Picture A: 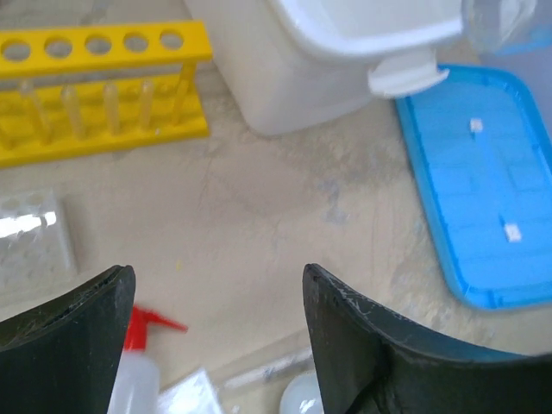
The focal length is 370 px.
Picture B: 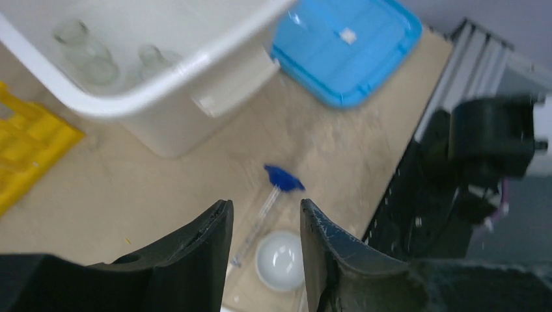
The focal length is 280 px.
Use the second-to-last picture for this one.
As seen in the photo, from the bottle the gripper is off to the right.
